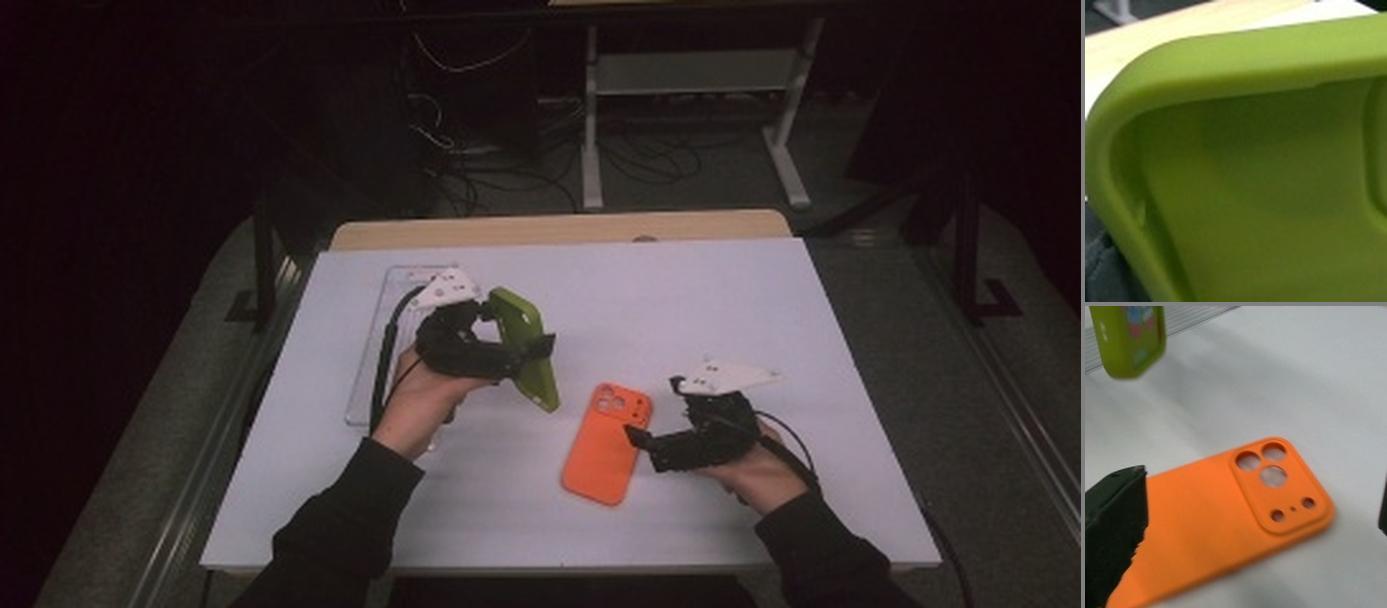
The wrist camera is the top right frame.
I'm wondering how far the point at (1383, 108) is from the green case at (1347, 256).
1.1 inches
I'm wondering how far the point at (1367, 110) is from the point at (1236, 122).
0.7 inches
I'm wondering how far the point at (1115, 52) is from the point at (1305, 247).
17.1 inches
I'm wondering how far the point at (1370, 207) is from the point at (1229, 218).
0.8 inches
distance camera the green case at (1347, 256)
3.0 inches
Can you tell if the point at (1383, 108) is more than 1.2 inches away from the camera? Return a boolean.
true
